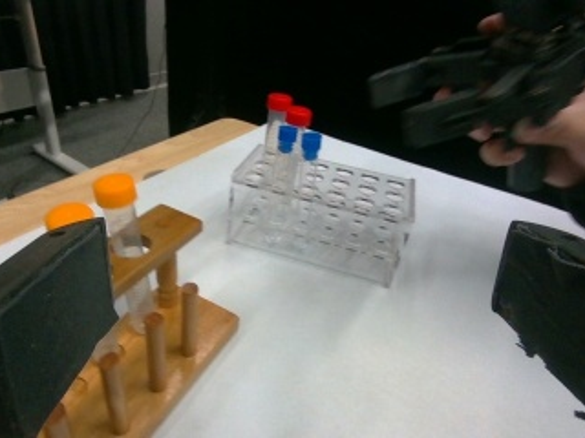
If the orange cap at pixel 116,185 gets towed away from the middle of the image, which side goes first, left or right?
left

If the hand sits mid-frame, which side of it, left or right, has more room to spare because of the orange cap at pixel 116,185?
right

